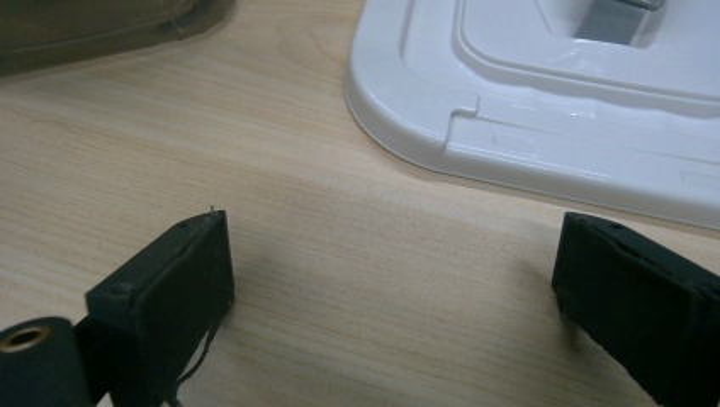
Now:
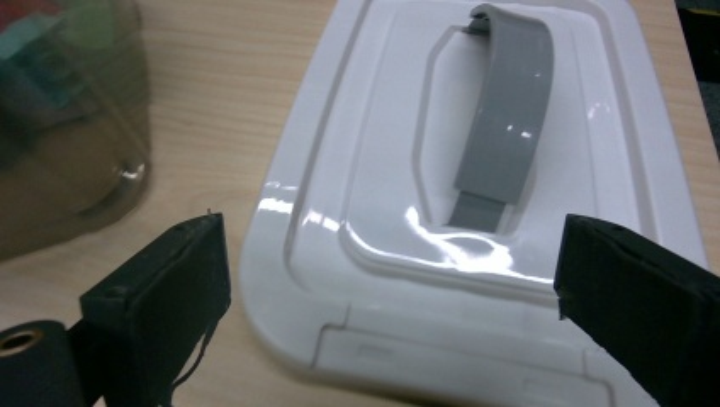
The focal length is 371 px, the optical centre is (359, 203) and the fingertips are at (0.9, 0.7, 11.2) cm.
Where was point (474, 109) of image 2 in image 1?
out of view
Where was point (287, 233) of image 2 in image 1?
[402, 29]
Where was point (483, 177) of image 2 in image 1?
out of view
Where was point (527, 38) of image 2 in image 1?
out of view
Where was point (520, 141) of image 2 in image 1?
out of view
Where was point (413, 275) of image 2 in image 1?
[538, 78]
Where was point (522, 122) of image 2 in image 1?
out of view
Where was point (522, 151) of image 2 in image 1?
out of view
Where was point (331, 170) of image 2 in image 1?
out of view
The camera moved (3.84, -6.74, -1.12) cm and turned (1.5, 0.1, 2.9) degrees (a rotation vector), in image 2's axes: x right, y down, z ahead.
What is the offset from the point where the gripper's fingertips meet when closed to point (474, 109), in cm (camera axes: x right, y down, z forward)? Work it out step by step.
Match in image 1: out of view, so can't triangulate
Estimated depth ≈ 17.4 cm
Right of the camera = (x − centre x) × depth / focal length = (474 − 359) × 17.4 / 371 = 5.4 cm
Down from the camera = (y − centre y) × depth / focal length = (109 − 203) × 17.4 / 371 = -4.4 cm
From the fingertips = (right, down, depth) − fingertips = (5.4, -4.4, 17.4) − (0.9, 0.7, 11.2) = (4.5, -5.1, 6.2) cm
Between the fingers? no
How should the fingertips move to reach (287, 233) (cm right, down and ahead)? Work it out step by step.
Match in image 1: (402, 29)
Lens distortion: small
With the camera's turn undone = (402, 29) rotated by (-1.5, -0.1, -2.9) degrees = (392, 39)
Shift in y = 39 − 233 = -194 px
Pixels from centre = 39 − 203 = -164 px
Depth = (focal length × move down − pixels from centre × move ahead) / shift = (371 × (-6.74) − (-164) × (-1.12)) / (-194) = (-2500.54 − 183.68) / (-194) = -2684.22 / (-194) = 13.8 cm
Right of the camera = (x − centre x) × depth / focal length = (287 − 359) × 13.8 / 371 = -2.7 cm
Down from the camera = (y − centre y) × depth / focal length = (233 − 203) × 13.8 / 371 = 1.1 cm
From the fingertips = (right, down, depth) − fingertips = (-2.7, 1.1, 13.8) − (0.9, 0.7, 11.2) = (-3.6, 0.4, 2.6) cm
Between the fingers? no
